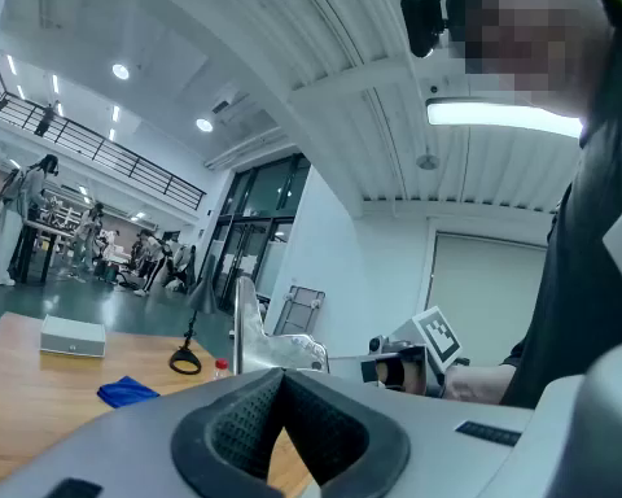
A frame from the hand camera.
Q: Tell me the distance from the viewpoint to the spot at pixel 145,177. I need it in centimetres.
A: 391
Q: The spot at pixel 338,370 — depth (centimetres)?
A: 15
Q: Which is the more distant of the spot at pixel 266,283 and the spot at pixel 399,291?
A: spot at pixel 266,283
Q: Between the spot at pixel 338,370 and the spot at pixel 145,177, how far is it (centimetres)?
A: 600
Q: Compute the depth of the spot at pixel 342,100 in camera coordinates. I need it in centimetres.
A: 150
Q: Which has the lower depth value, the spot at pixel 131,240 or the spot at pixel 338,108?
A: spot at pixel 338,108
